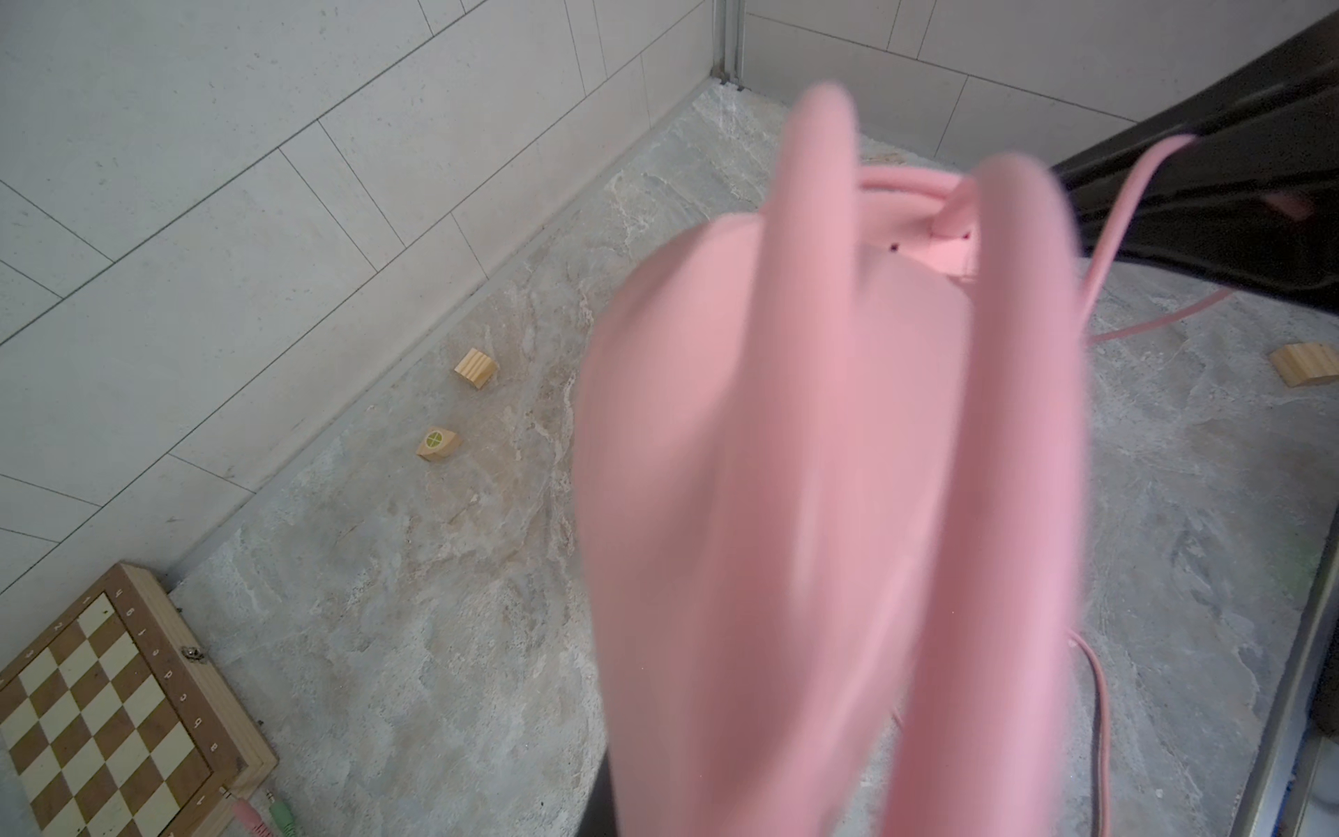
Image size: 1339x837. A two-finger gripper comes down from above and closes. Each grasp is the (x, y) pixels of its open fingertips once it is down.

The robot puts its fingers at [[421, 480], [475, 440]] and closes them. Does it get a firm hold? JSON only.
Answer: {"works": false, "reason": "slips"}

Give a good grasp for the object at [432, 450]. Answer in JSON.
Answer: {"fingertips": [[411, 444], [473, 450]]}

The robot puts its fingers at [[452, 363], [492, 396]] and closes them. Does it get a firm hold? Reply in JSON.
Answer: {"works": true}

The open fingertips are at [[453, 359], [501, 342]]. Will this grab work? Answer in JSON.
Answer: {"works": false, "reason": "slips"}

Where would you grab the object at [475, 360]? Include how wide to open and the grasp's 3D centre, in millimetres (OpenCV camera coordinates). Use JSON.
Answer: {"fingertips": [[455, 381], [505, 365]], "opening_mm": 54, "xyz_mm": [-175, -70, 490]}

